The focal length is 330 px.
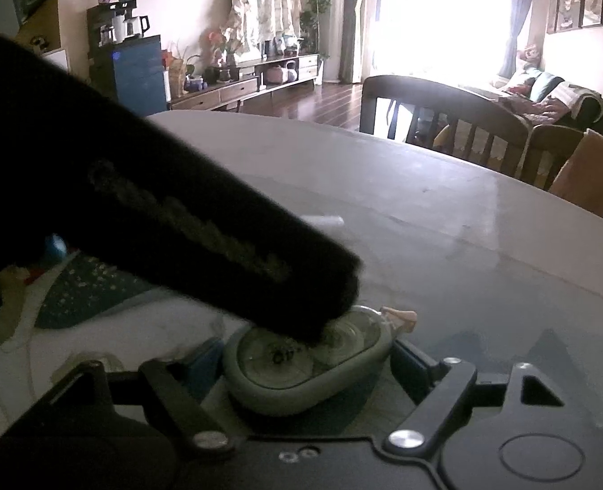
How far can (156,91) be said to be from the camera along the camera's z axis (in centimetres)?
201.0

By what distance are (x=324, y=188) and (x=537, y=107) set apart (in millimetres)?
1793

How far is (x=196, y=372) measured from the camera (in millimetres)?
99

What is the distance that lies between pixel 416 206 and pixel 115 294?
9.89 inches

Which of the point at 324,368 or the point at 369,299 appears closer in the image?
the point at 324,368

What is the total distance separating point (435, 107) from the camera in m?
0.759

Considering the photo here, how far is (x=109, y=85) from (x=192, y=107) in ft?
2.505

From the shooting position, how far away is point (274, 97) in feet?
11.534

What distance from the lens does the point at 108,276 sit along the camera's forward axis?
211 mm

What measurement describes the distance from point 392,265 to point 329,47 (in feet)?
15.063

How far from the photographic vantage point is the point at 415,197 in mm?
298

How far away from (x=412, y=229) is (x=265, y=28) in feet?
12.005

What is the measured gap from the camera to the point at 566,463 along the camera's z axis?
0.037 meters

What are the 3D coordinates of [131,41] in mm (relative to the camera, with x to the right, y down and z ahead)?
(-1091, -1323, 1653)

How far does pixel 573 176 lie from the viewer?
2.030 ft

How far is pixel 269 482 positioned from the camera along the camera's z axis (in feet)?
0.144

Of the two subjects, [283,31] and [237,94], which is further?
[283,31]

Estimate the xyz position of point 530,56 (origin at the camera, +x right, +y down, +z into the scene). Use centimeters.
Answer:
(276.7, -238.9, 289.7)

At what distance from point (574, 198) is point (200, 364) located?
91.4cm

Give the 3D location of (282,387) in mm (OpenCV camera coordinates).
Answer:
(-7, 49, 109)

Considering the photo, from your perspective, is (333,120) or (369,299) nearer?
(369,299)

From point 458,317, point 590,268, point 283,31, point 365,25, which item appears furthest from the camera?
point 365,25

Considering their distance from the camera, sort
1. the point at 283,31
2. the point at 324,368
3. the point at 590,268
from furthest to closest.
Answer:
the point at 283,31, the point at 590,268, the point at 324,368
